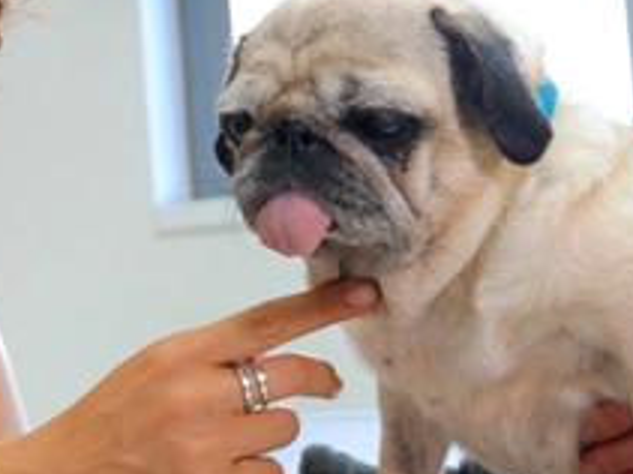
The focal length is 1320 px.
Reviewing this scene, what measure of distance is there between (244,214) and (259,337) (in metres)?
0.11

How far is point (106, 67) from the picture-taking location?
232 centimetres

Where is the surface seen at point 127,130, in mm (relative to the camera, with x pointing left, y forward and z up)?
(333, 2306, 188)

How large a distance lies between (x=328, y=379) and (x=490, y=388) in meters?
0.14

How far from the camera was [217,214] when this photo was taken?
227 cm

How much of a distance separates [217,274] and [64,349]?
0.31 m

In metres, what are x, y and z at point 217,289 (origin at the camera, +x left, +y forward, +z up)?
(0.17, 2.26, -0.09)

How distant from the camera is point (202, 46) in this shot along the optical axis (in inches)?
99.2

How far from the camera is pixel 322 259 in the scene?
92 cm

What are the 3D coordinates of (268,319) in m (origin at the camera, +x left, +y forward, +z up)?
(0.03, 0.79, -0.05)

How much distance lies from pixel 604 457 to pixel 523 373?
8 centimetres

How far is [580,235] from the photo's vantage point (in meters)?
0.85

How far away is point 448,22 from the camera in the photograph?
2.85 feet

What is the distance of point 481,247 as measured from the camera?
867 mm

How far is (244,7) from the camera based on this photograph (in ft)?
8.42

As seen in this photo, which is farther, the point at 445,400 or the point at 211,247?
the point at 211,247

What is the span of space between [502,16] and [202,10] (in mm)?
1642

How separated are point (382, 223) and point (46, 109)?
1.63m

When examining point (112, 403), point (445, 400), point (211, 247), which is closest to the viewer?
point (112, 403)

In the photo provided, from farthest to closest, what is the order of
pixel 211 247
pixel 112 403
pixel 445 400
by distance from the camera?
pixel 211 247 → pixel 445 400 → pixel 112 403

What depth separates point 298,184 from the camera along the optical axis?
0.82 metres

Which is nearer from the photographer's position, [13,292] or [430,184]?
[430,184]
